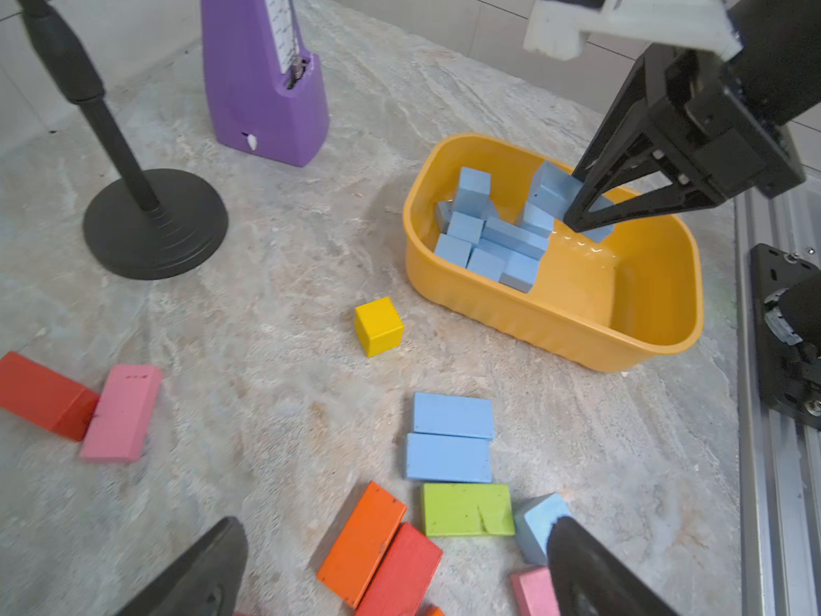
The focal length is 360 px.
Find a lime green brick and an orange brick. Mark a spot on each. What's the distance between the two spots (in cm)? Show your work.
Lime green brick: pixel (466, 508), depth: about 23.0 cm
Orange brick: pixel (361, 544), depth: about 21.3 cm
Gap in the image plane: about 6.6 cm
Depth gap = 23.0 - 21.3 = 1.7 cm
Total distance = sqrt(gap in the image plane^2 + depth gap^2) = sqrt(6.6^2 + 1.7^2) = 6.8 cm
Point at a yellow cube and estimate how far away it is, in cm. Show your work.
Pixel: (378, 326)
Edge pixels: (369, 303), (388, 349)
Size in the image = sqrt((388 - 369)^2 + (349 - 303)^2) = 50 px
Real size: about 3.7 cm
Depth = focal length * real size / size in the image = 360 * 3.7 / 50 = 26.6 cm
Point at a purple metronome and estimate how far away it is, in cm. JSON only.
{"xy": [261, 87], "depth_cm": 31.4}
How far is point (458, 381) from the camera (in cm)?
28.5
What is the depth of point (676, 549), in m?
0.250
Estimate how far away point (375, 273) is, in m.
0.322
